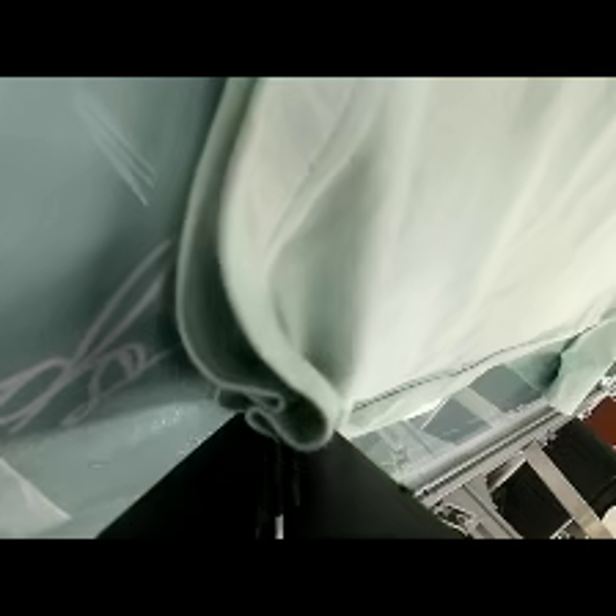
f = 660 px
Question: Quick one: depth of point (603, 501)?
(A) 0.627 metres
(B) 0.306 metres
(C) 2.628 metres
(D) 1.283 metres
Answer: A

Question: Estimate how far from the lens point (611, 479) is.
(A) 0.640 metres
(B) 0.331 metres
Answer: A

Question: Give the 3D distance separating point (606, 482) and point (611, 479). (Unit: m)
Answer: 0.007 metres.

Question: Can you tell how far point (606, 482) is from the camera?
(A) 0.176 metres
(B) 0.638 metres
(C) 0.092 metres
(D) 0.335 metres
Answer: B

Question: Need depth of point (576, 435) from the camera.
(A) 1.025 metres
(B) 0.436 metres
(C) 0.284 metres
(D) 0.669 metres
Answer: D

